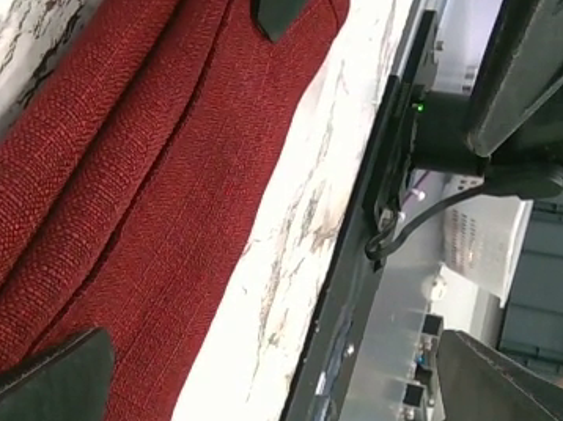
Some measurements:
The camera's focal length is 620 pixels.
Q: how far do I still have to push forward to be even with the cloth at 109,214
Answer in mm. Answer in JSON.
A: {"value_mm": 15}
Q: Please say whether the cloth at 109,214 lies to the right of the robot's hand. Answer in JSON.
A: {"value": false}
